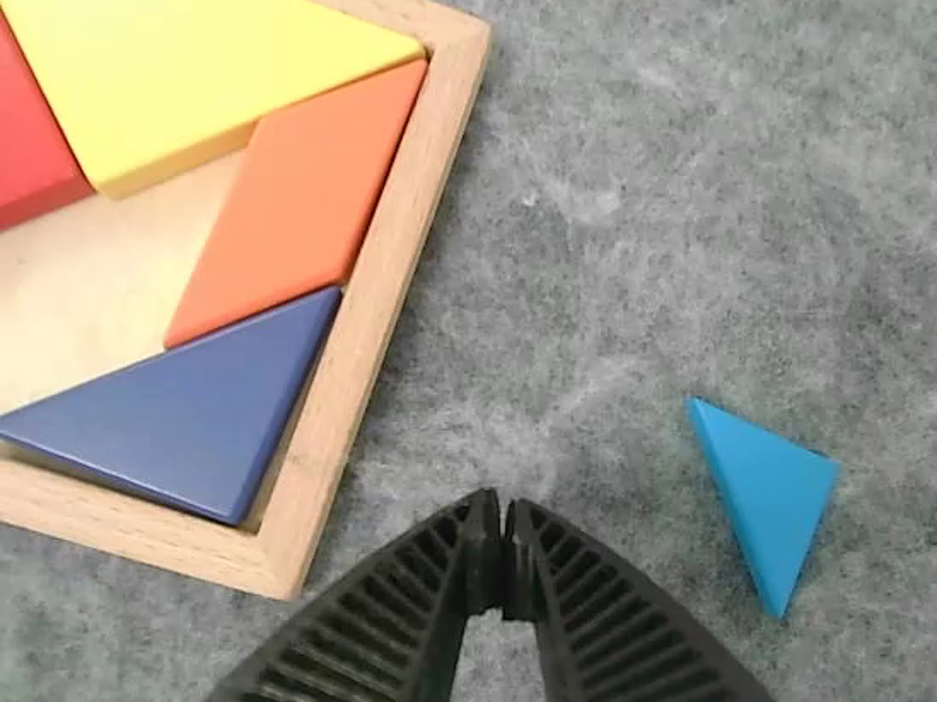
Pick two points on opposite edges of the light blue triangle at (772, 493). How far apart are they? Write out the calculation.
Actual size: about 2.5 cm
Opposite edges: (727, 511), (838, 469)
Size in pixels = sqrt((838 - 727)^2 + (511 - 469)^2) = 119 px
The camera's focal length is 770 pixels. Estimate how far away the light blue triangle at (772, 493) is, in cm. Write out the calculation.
Distance = focal length * actual size / size in pixels = 770 * 2.5 / 119 = 16.2 cm
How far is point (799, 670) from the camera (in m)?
0.162
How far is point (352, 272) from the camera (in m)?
0.149
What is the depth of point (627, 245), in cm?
16.7
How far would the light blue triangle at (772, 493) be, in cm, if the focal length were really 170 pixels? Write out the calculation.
Distance = focal length * actual size / size in pixels = 170 * 2.5 / 119 = 3.6 cm
